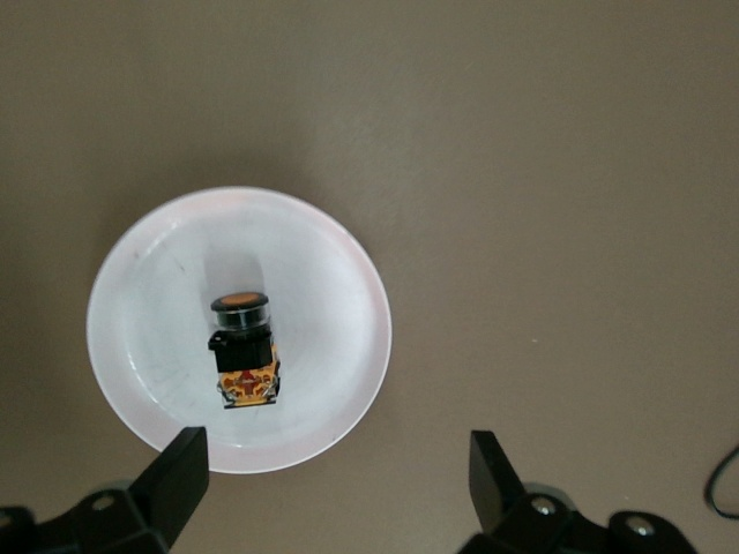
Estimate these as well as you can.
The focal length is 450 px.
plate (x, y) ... x=329, y=312
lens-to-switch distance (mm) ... 267
